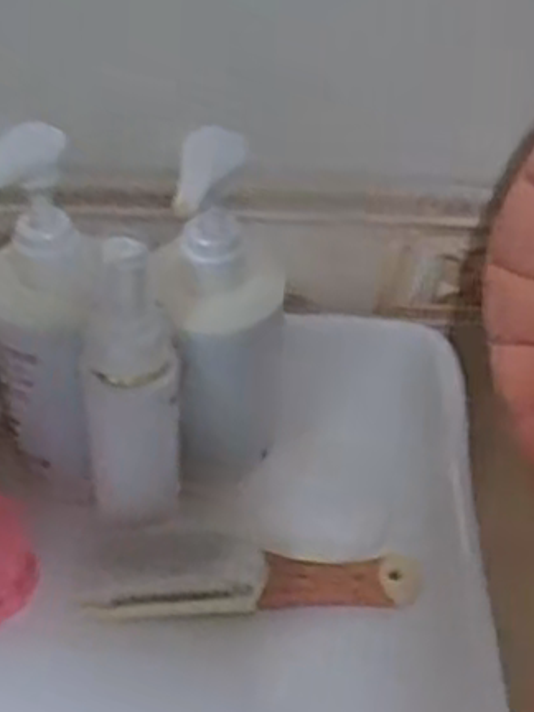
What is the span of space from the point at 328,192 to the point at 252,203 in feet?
0.135

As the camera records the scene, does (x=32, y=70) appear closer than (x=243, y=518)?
No

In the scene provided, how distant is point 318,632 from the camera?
1.724 ft

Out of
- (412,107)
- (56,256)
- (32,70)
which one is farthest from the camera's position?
(32,70)

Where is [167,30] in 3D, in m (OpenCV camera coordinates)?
(-0.050, -0.162, 0.570)

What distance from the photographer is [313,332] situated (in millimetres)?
610

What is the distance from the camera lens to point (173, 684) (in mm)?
523

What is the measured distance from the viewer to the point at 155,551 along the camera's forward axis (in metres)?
0.522

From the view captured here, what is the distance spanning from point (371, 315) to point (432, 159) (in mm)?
98

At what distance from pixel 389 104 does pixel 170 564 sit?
0.828ft

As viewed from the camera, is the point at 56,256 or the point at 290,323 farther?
the point at 290,323

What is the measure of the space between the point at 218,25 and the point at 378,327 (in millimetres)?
190

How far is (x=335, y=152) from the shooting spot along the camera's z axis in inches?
24.73

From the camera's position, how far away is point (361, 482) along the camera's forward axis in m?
0.571

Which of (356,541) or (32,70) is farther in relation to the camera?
(32,70)

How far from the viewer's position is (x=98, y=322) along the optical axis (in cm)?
46.6

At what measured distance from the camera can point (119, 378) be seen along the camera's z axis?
0.481 m

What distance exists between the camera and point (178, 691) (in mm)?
522

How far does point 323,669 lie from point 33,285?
0.754 feet

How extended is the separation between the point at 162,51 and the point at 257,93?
5.5cm

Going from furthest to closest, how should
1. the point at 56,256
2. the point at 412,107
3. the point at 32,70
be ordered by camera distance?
the point at 32,70 → the point at 412,107 → the point at 56,256

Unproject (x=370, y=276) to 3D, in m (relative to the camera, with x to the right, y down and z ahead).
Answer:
(0.059, -0.045, 0.639)

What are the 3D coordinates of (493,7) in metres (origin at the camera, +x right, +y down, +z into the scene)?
(0.089, -0.136, 0.456)
